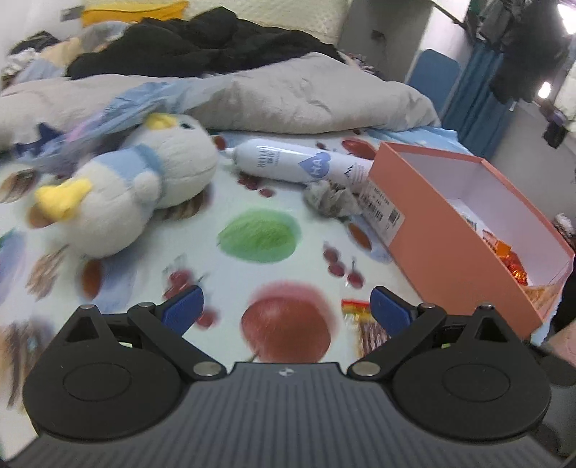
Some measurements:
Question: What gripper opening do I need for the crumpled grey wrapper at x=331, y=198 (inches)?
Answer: 1.9 inches

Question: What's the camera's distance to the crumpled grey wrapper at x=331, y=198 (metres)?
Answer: 0.358 metres

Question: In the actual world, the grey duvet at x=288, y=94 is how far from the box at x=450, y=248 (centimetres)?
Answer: 47.4 centimetres

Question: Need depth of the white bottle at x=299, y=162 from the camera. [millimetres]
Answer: 388 millimetres

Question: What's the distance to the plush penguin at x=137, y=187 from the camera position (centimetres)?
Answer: 22.0 centimetres

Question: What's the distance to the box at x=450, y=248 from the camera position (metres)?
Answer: 0.260 metres

